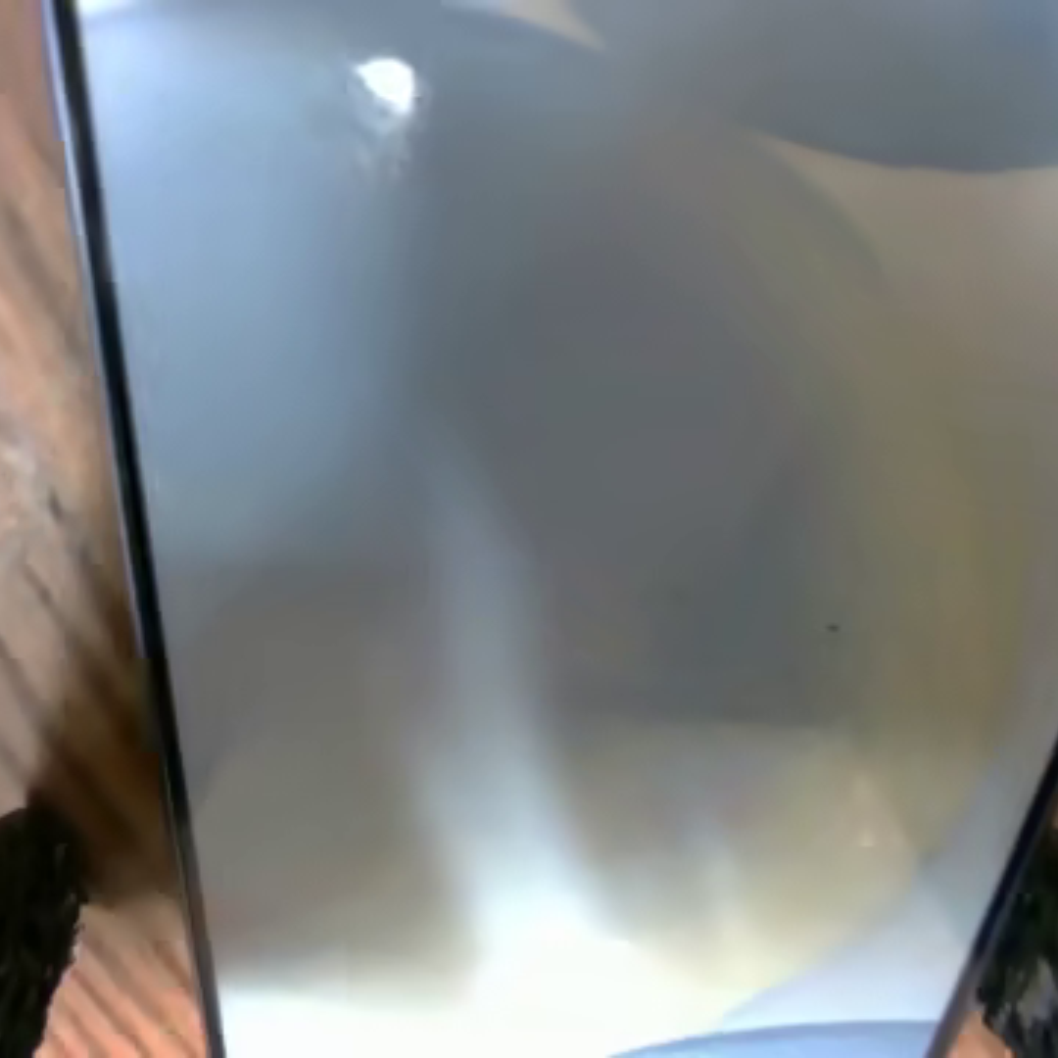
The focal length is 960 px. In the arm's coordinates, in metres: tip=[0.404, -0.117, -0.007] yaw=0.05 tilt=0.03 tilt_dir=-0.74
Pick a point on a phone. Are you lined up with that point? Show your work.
Phone: at (674, 324)
Where the gripper would land: (527, 852)
Error right in the picture ≈ 0.012 m
Error up in the picture ≈ 0.054 m
Picture right, in the arm's axes = (cos(yaw), sin(yaw)) = (cos(0.05), sin(0.05)) = (0.999, 0.050)
Picture up, in the arm's axes = (-sin(yaw), cos(yaw)) = (-0.050, 0.999)
Move = error right × picture right + error up × picture up = 0.012 × (0.999, 0.050) + 0.054 × (-0.050, 0.999) = (0.009, 0.055) m
Goal = tip + move = (0.404, -0.117) + (0.009, 0.055) = (0.413, -0.062) m
Length of the move = √(0.009² + 0.055²) = 0.056 m
Lined up (within 0.02 m)? 0.056 ≥ 0.02, so no
